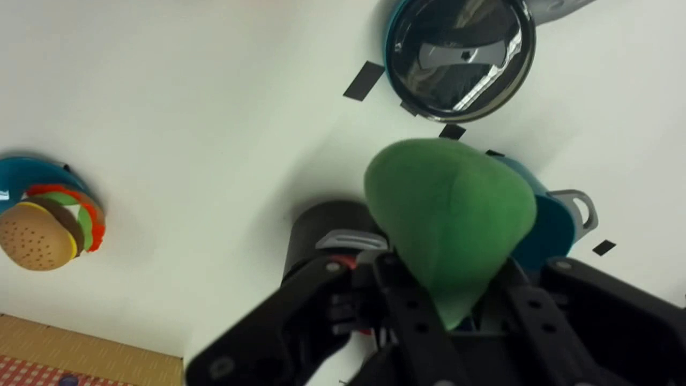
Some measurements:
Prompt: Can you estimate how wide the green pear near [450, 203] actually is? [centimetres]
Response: About 4.9 centimetres

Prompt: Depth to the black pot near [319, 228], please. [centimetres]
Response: About 35.0 centimetres

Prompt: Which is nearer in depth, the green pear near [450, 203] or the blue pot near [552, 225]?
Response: The green pear

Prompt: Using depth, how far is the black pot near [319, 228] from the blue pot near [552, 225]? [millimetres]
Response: About 217 millimetres

